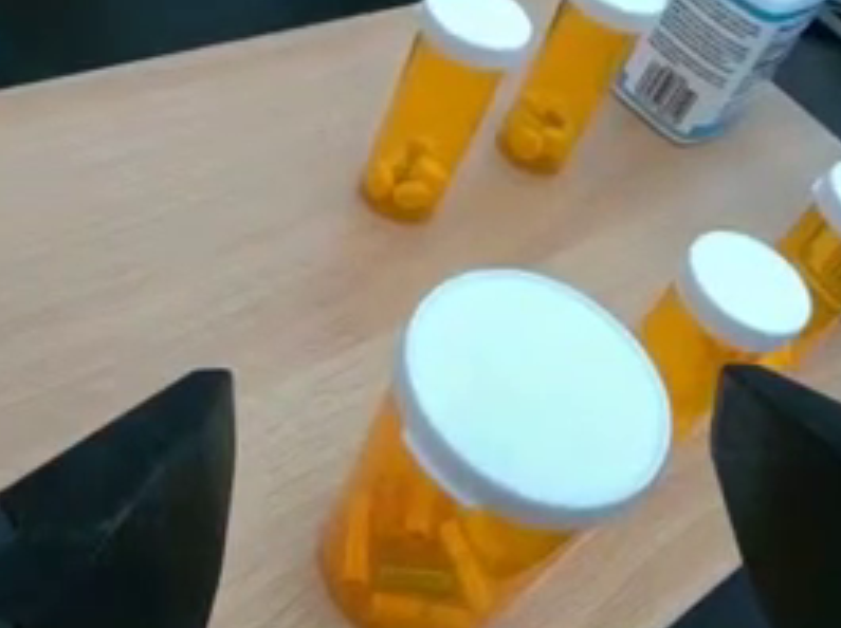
Please report the distance between the lens and the orange pill bottle near (x=518, y=436). Report lengths in inches. Number only.
Answer:
6.0
Jaw opening for the orange pill bottle near (x=518, y=436)? Report lengths in inches. Number only.
Answer:
1.4
What is the longest dimension of the orange pill bottle near (x=518, y=436)? Report lengths in inches. Number only.
Answer:
2.9
